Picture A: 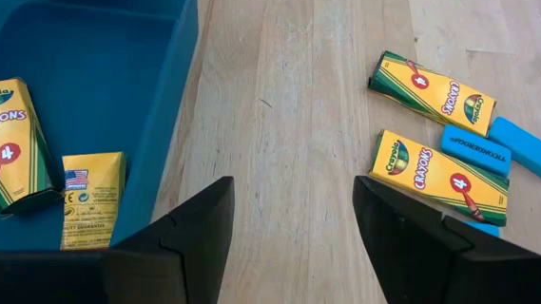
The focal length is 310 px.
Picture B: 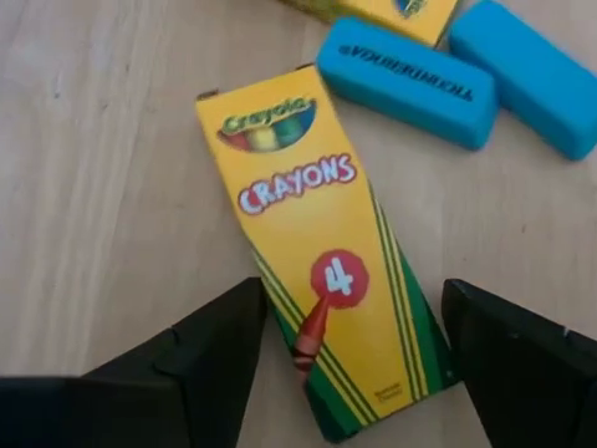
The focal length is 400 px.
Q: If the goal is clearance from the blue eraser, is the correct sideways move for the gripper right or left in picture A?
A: left
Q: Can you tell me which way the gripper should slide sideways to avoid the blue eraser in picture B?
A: left
